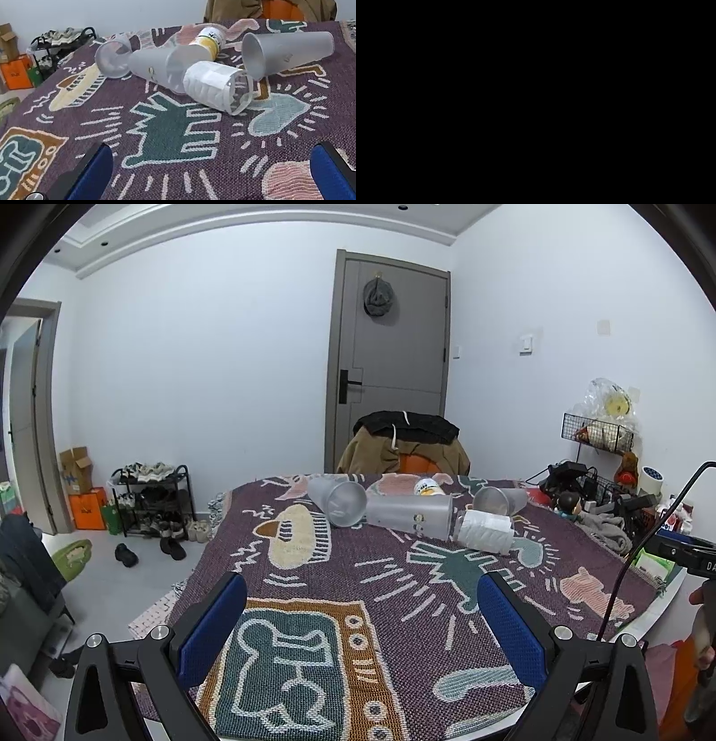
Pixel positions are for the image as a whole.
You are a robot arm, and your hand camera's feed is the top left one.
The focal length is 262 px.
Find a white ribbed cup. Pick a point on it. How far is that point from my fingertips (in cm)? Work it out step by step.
Where the fingertips would meet: pixel (212, 144), depth ~ 12.9 cm
White ribbed cup: pixel (217, 87), depth ~ 37.2 cm
Ahead = object depth - fingertip depth = 37.2 - 12.9 = 24.3 cm
Right of the fingertips ~ 0.9 cm
Down from the fingertips ~ -1.5 cm
Straight-line distance = sqrt(ahead**2 + right**2 + down**2) = sqrt(24.3**2 + 0.9**2 + (-1.5)**2) = 24.4 cm
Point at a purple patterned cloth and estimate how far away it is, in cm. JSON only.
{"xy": [173, 120], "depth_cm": 40.0}
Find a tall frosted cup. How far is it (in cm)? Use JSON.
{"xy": [289, 50], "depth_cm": 45.1}
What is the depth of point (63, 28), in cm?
207.0
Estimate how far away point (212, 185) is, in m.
0.28
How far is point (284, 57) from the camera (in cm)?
44.6
